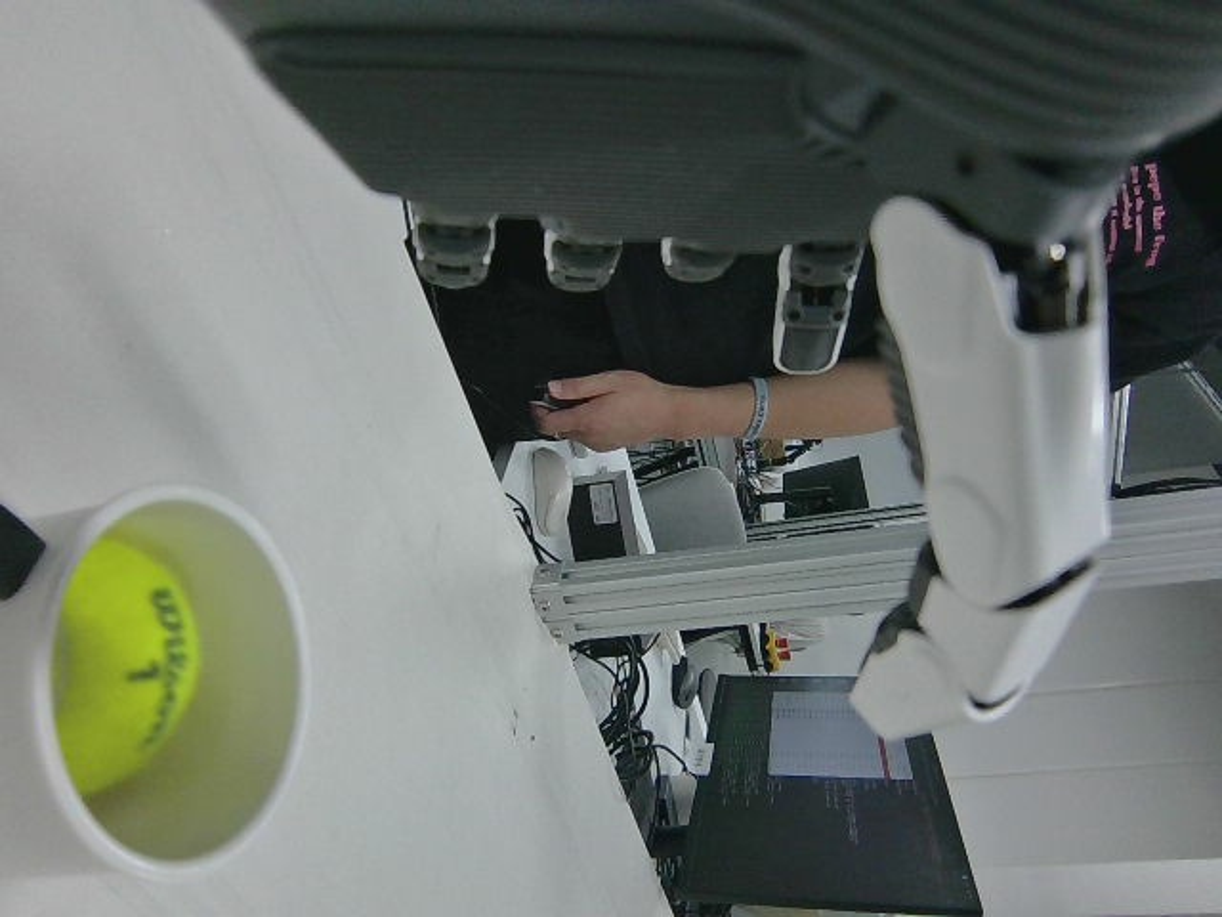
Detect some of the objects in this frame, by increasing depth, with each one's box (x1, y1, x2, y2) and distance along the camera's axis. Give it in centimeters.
black plastic part: [0, 506, 46, 600], 18.9 cm
yellow tennis ball: [53, 537, 200, 795], 22.6 cm
white cup: [0, 487, 306, 879], 24.5 cm
aluminum profile beam: [531, 489, 1222, 644], 66.1 cm
wristband: [743, 376, 769, 439], 90.5 cm
black computer monitor: [678, 676, 981, 915], 111.8 cm

